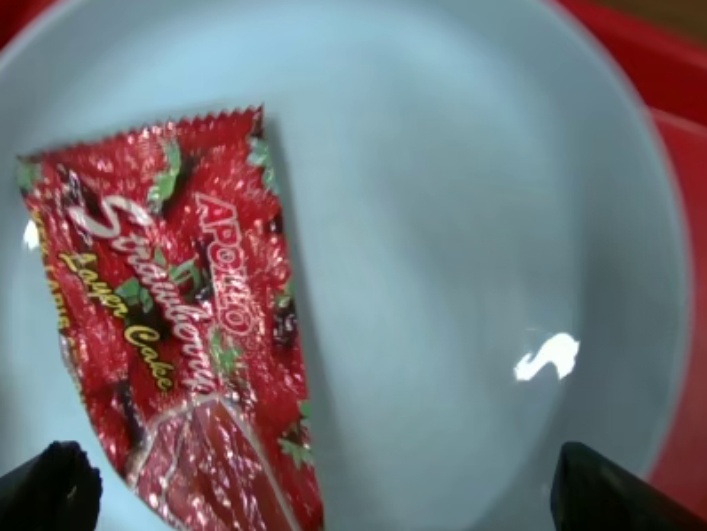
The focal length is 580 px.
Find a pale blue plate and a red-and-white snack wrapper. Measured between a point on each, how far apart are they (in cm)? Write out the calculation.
Pale blue plate: pixel (468, 251), depth ≈ 15.6 cm
Red-and-white snack wrapper: pixel (174, 324), depth ≈ 13.1 cm
Offset across the image ≈ 7.5 cm
Depth offset = 15.6 − 13.1 = 2.5 cm
Straight-line distance = √(offset across the image² + depth offset²) = √(7.5² + 2.5²) = 7.9 cm
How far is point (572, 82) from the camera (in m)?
0.14
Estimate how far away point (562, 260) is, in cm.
16.0
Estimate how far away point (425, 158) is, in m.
0.15
